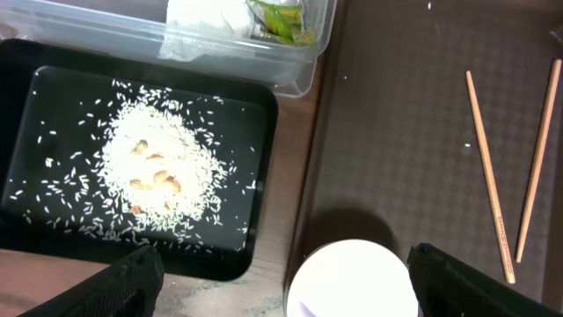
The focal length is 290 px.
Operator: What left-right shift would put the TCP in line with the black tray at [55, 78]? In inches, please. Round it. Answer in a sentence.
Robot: To be in line with the black tray at [55, 78], the fingertips should slide 10 inches left.
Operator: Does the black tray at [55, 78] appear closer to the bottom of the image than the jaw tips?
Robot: No.
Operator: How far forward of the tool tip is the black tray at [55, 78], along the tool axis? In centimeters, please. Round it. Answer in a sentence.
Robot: Counting only the direction the gripper points, the black tray at [55, 78] is ahead of the jaw tips by 24 centimeters.
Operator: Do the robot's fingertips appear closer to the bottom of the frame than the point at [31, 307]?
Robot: No.
